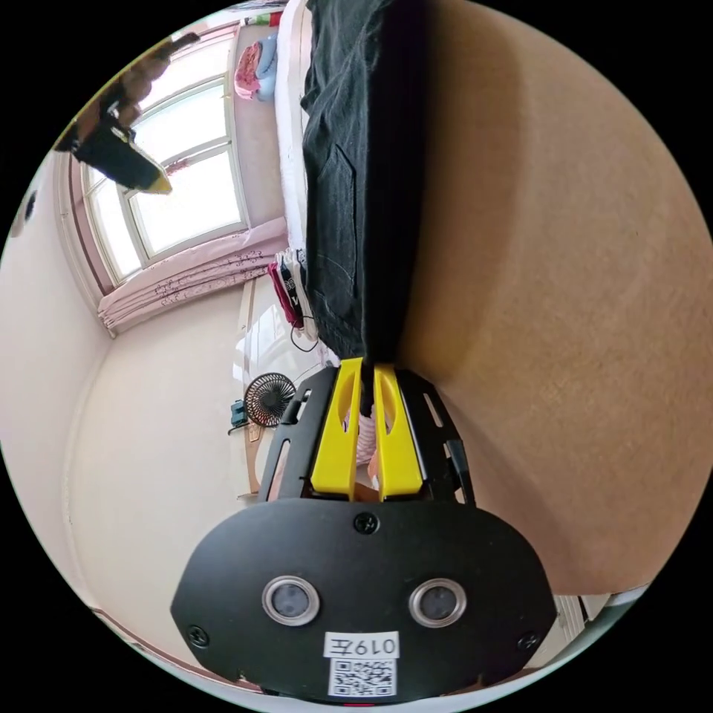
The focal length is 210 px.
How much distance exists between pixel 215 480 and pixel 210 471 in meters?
0.069

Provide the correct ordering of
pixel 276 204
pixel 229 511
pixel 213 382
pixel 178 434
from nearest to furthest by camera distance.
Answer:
1. pixel 229 511
2. pixel 178 434
3. pixel 213 382
4. pixel 276 204

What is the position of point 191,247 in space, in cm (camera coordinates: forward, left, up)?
(194.8, 218.3, 149.1)

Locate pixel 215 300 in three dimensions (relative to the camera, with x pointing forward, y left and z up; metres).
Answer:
(2.313, 1.905, 0.822)

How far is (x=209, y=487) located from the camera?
1005 millimetres

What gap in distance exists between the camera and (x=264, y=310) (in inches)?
77.22

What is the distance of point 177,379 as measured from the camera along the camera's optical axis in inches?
60.55

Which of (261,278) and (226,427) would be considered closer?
(226,427)

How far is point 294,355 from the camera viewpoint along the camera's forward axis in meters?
1.431

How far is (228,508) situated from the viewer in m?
0.940

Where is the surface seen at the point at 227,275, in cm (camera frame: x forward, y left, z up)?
(231.4, 175.5, 115.9)

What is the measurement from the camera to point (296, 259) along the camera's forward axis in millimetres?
1054

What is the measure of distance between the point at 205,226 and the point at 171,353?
5.961 feet

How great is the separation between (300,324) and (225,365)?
969 mm

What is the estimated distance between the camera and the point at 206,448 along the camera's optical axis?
117.2 centimetres

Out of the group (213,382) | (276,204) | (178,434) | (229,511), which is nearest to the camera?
(229,511)

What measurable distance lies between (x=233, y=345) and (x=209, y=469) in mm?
1123

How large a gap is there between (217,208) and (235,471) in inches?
121.42

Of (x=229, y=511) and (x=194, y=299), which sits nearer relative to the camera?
(x=229, y=511)

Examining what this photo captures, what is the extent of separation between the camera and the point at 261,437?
3.754ft

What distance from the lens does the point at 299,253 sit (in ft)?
3.672

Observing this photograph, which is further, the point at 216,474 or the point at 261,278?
the point at 261,278

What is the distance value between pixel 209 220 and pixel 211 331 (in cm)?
168.1
